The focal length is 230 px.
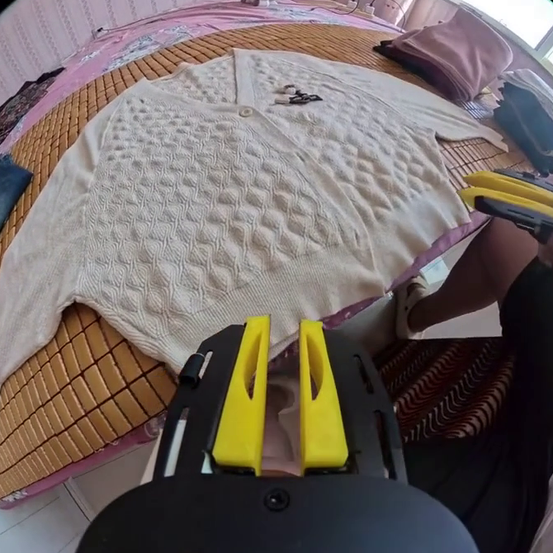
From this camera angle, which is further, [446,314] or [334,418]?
[446,314]

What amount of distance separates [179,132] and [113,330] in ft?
0.848

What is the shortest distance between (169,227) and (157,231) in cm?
1.3

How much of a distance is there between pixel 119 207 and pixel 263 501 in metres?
0.293

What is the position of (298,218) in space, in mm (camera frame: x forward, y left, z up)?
(230, -21, 58)

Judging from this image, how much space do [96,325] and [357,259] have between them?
27.8 centimetres

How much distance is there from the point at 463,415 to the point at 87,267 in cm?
50.8

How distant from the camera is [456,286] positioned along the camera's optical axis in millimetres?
453

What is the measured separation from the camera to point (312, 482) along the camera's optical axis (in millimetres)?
41

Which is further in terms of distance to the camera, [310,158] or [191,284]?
[310,158]

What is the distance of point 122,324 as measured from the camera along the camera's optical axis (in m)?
0.186

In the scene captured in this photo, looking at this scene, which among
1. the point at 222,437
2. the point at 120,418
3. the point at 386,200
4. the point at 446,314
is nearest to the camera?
the point at 222,437

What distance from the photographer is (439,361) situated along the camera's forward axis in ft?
1.235

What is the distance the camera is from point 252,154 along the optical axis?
0.255 meters

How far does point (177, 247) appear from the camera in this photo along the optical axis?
0.215m

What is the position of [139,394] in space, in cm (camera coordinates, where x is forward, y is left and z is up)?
(18.2, 13.5, -10.7)

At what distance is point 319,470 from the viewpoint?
0.166ft

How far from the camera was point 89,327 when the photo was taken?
0.198 m

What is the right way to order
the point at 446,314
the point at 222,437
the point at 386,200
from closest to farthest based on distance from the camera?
1. the point at 222,437
2. the point at 386,200
3. the point at 446,314

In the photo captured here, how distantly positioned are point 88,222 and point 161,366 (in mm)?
191

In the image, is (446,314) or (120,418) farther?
(446,314)

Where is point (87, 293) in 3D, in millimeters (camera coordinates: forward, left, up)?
(188, 189, -8)

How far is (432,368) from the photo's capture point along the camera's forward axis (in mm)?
375
